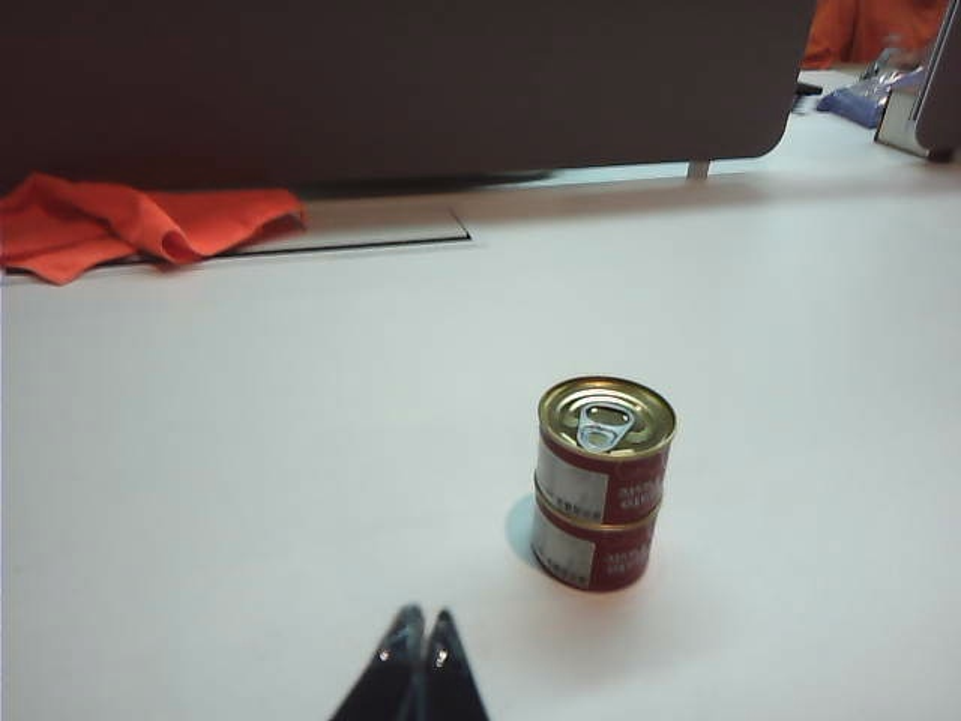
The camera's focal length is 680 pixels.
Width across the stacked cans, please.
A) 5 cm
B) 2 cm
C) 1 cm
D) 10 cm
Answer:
A) 5 cm
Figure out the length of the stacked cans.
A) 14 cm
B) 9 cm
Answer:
B) 9 cm
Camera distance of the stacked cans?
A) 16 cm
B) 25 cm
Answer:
B) 25 cm
